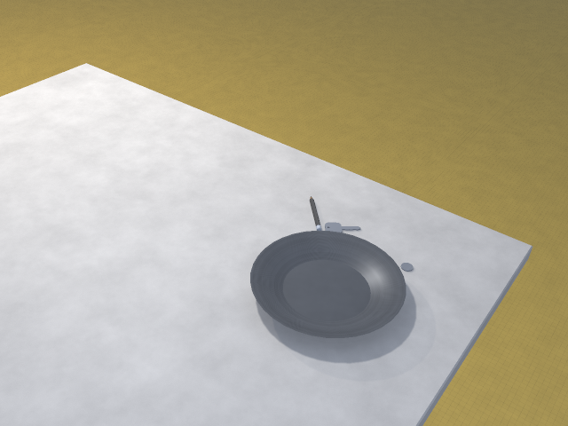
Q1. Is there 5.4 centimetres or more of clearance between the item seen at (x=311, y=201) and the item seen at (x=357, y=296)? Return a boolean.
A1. False

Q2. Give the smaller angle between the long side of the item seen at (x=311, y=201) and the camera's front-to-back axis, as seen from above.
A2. 9°

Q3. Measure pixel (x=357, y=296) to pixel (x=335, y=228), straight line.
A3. 15.6 centimetres

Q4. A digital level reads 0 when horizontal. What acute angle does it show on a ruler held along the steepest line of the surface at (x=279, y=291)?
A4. 19°

